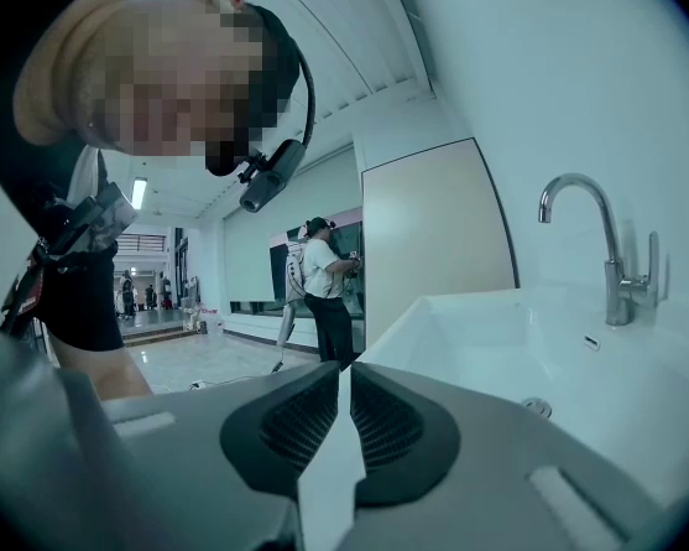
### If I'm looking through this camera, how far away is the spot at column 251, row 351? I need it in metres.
2.63 m

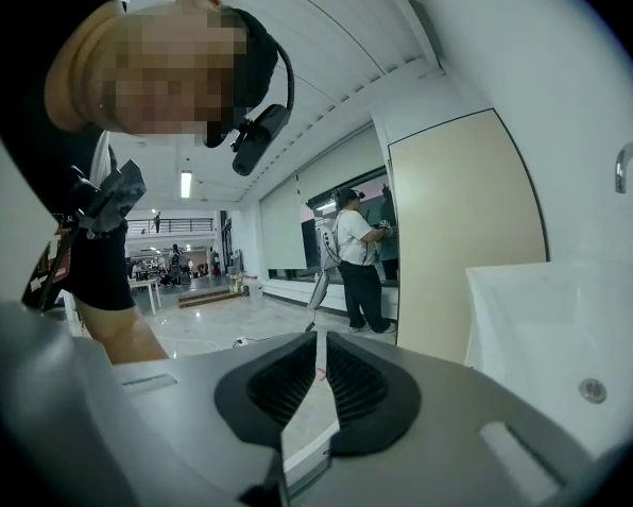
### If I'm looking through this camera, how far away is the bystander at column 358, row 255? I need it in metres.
1.51 m

